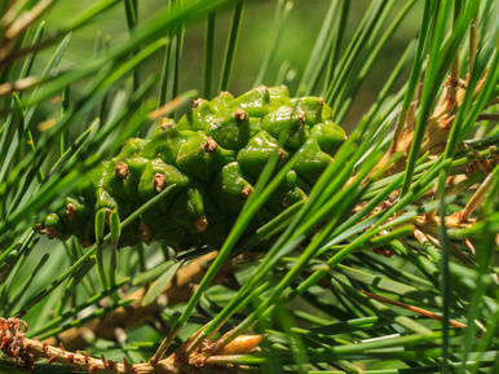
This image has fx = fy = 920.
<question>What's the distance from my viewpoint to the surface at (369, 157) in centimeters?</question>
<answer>approximately 12.9cm</answer>
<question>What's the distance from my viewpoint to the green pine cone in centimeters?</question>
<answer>approximately 14.1cm</answer>
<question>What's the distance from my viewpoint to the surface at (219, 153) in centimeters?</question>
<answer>approximately 14.1cm</answer>
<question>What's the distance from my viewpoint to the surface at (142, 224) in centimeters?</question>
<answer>approximately 14.4cm</answer>
